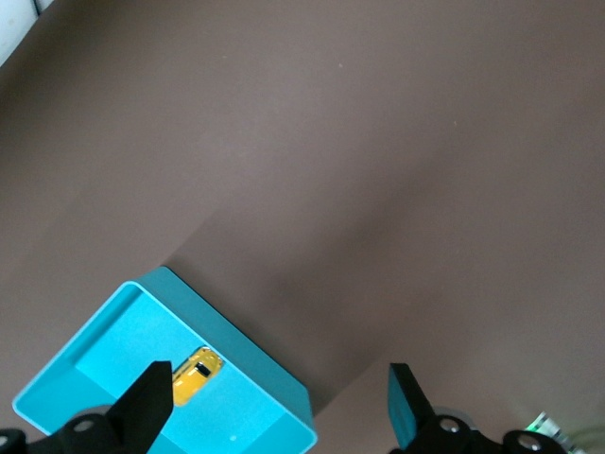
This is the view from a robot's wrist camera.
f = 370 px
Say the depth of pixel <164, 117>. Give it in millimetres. 486
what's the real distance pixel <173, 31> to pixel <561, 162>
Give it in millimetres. 551
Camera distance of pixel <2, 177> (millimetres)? 498
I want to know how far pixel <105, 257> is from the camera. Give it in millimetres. 523
